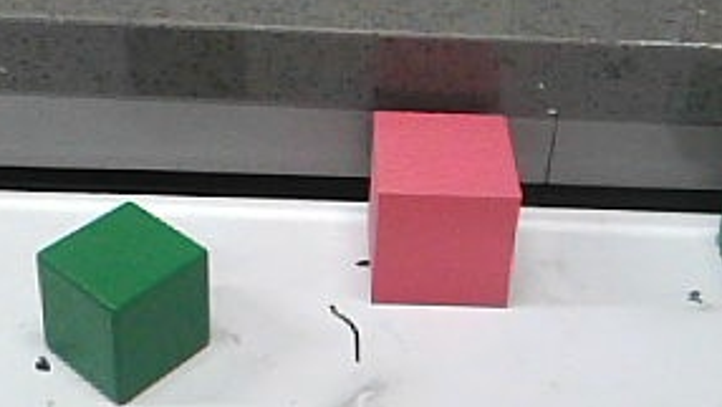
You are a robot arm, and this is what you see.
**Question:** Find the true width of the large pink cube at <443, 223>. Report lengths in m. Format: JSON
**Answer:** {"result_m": 0.061}

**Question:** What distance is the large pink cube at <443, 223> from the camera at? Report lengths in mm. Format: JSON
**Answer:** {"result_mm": 510}

